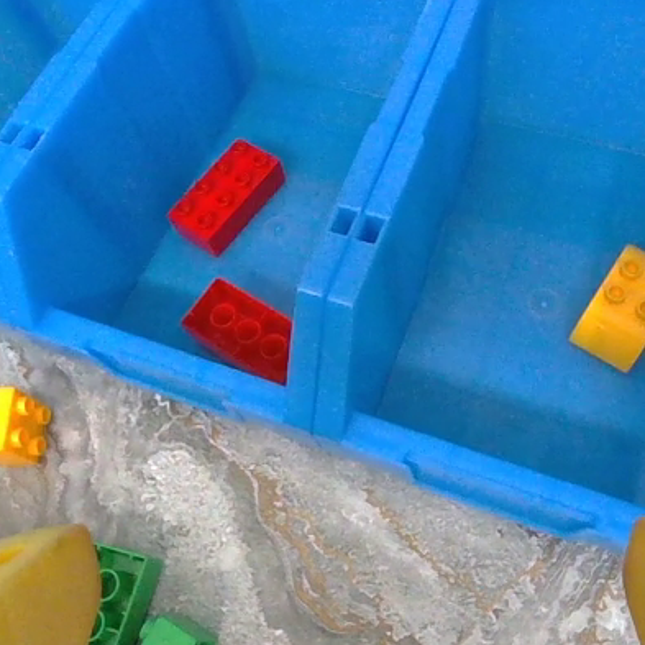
- Should the gripper move down or up in the image to stay away from the green lego brick at 128,573?
= up
- If someone slid the red lego at 219,204 over to the green lego brick at 128,573, would it travel up or down in the frame?
= down
- Is the red lego at 219,204 positioned to the right of the end effector? (Y/N)
= N
- To sit in the horizontal centre of the image, should the green lego brick at 128,573 move right or left?
= right
